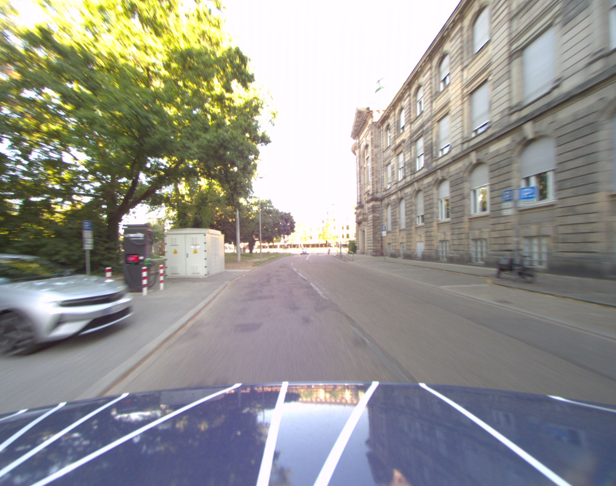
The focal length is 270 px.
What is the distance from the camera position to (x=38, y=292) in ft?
12.7

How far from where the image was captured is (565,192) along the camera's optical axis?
1110 centimetres

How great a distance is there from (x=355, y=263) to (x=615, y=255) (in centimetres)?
1772

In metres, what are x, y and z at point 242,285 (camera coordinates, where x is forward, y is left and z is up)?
(11.59, 2.94, -1.89)

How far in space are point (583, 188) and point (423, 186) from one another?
1189 cm

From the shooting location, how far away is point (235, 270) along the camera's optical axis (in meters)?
17.8

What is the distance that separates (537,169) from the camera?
41.6ft

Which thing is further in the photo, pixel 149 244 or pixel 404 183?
pixel 404 183

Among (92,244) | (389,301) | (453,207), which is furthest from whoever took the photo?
(453,207)

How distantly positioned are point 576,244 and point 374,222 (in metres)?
21.2

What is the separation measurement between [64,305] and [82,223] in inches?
349

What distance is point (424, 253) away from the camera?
21849 mm

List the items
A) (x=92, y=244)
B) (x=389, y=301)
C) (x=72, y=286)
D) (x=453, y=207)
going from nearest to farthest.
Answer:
(x=72, y=286), (x=389, y=301), (x=92, y=244), (x=453, y=207)

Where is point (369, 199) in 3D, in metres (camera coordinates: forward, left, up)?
(36.47, -7.95, 5.70)

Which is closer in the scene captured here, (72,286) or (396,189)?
(72,286)

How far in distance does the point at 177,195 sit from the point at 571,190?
2628 centimetres

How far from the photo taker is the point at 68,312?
11.8 ft

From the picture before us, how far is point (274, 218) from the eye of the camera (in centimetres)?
4820

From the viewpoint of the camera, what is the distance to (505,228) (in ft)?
45.7

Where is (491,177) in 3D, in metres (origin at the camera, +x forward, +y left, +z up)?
(14.90, -9.47, 3.40)

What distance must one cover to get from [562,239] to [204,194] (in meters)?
24.0

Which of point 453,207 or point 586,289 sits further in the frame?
point 453,207

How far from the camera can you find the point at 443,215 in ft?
65.4
